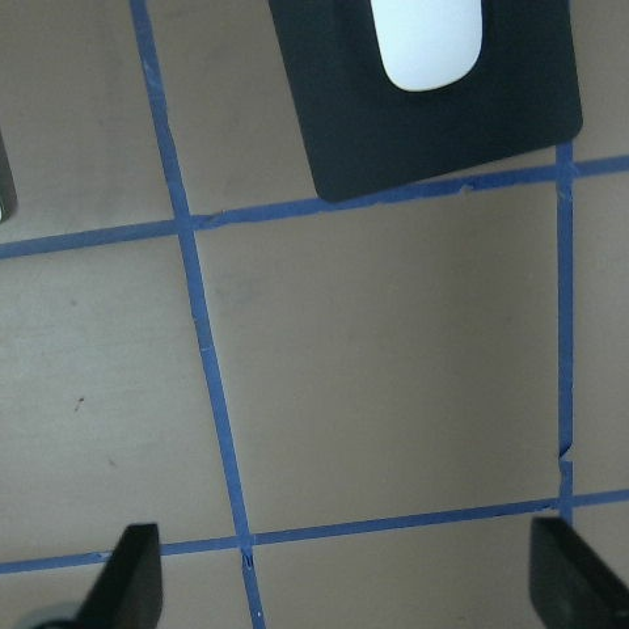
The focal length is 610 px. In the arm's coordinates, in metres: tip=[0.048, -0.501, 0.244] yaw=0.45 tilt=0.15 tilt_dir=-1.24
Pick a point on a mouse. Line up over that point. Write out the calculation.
Mouse: at (429, 38)
Spot straight below the gripper: (321, 313)
Gap right in the picture: about 0.061 m
Gap up in the picture: about 0.164 m
Picture right, in the arm's axes = (cos(yaw), sin(yaw)) = (cos(0.45), sin(0.45)) = (0.900, 0.435)
Picture up, in the arm's axes = (-sin(yaw), cos(yaw)) = (-0.435, 0.900)
Move = gap right * picture right + gap up * picture up = 0.061 * (0.900, 0.435) + 0.164 * (-0.435, 0.900) = (-0.016, 0.174) m
Target = tip + move = (0.048, -0.501) + (-0.016, 0.174) = (0.032, -0.327) m
Distance to move = sqrt((-0.016)^2 + 0.174^2) = 0.175 m
Lined up already (within 0.02 m)? 0.175 >= 0.02, so no
